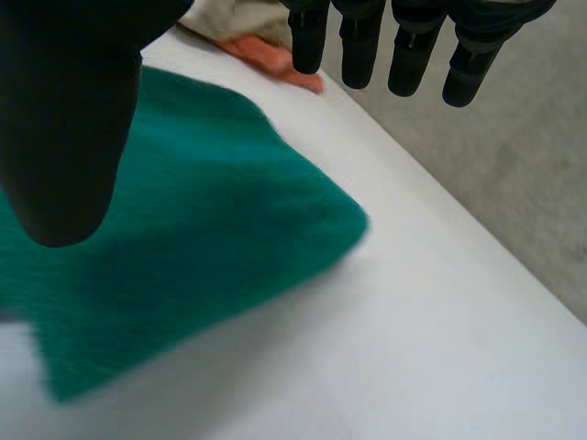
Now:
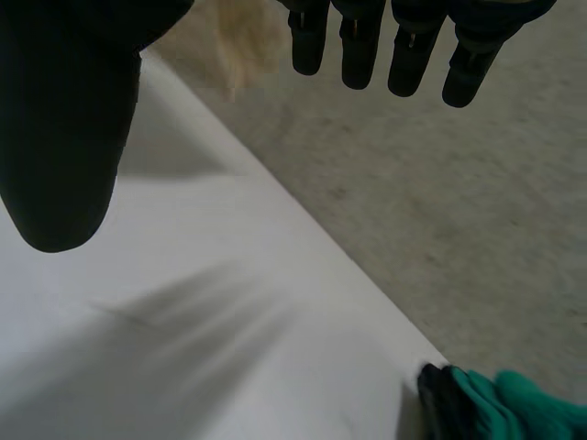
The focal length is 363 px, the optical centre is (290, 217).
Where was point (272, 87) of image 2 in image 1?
[486, 125]
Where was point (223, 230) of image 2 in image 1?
[480, 326]
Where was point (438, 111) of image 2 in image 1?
out of view
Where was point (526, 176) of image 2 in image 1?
out of view
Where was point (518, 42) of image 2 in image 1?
out of view
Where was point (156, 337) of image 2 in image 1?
out of view
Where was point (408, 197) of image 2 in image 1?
out of view
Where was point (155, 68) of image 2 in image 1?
[352, 113]
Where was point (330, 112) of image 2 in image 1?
[571, 153]
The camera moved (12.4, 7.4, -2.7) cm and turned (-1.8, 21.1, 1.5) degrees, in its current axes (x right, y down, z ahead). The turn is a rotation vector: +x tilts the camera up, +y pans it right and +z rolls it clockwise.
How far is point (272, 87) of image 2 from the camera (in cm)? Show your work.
Same point in image 1: (486, 125)
Lens distortion: small
Corrected for the turn = (486, 125) rotated by (1.8, -21.1, -1.5) degrees = (335, 121)
Parallax in x = 335 - 272 = 63 px
Pixels from centre = 335 - 290 = 45 px
Depth = (focal length * move right - pixels from centre * move ahead) / parallax = (363 * 12.4 - 45 * (-2.7)) / 63 = (4501.2 - (-121.5)) / 63 = 4622.7 / 63 = 73.4 cm
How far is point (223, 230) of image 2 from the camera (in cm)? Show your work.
Same point in image 1: (480, 326)
Lens distortion: small
Corrected for the turn = (480, 326) rotated by (1.8, -21.1, -1.5) degrees = (333, 300)
Parallax in x = 333 - 223 = 110 px
Pixels from centre = 333 - 290 = 43 px
Depth = (focal length * move right - pixels from centre * move ahead) / parallax = (363 * 12.4 - 43 * (-2.7)) / 110 = (4501.2 - (-116.1)) / 110 = 4617.3 / 110 = 42.0 cm
